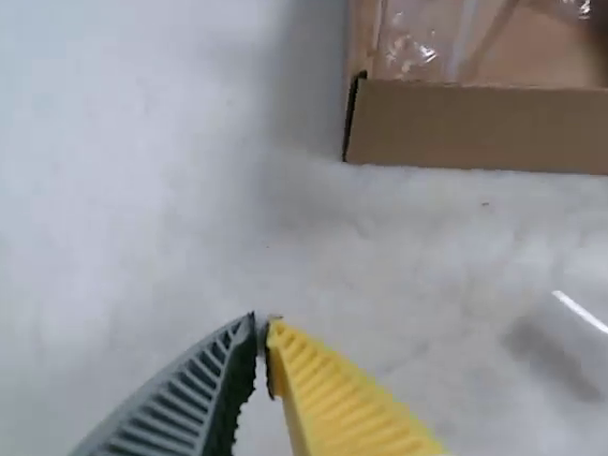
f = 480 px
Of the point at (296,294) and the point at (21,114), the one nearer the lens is the point at (296,294).
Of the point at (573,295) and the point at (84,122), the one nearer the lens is the point at (573,295).
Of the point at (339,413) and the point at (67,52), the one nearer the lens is the point at (339,413).
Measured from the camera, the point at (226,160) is 8.5 in away.
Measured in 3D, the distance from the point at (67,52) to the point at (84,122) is 2.0 in.
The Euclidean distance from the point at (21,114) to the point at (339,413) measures 8.4 in.
